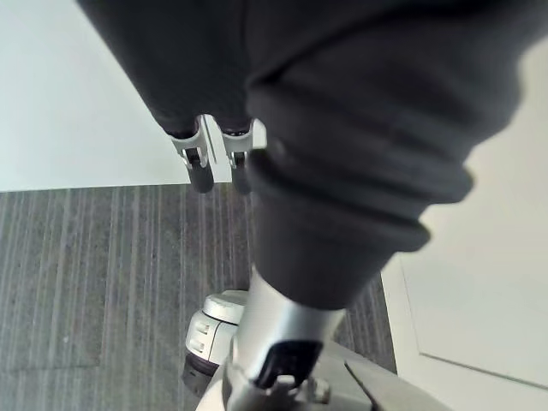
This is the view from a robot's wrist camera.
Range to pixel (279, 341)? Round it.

About 7 cm.

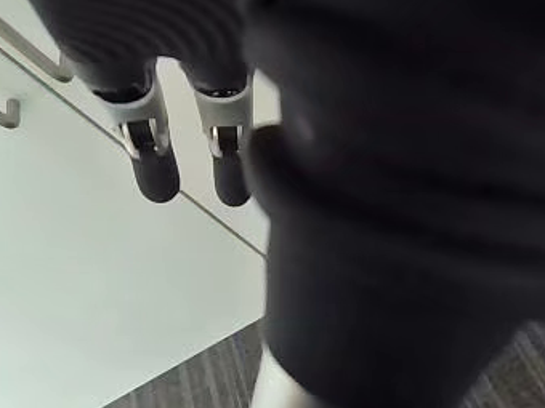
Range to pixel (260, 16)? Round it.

About 7 cm.

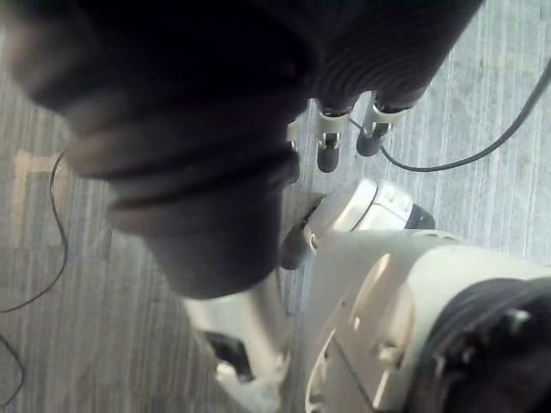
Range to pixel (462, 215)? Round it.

About 54 cm.

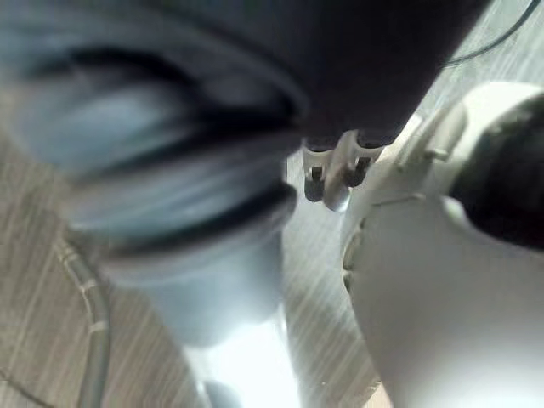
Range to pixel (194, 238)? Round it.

About 6 cm.

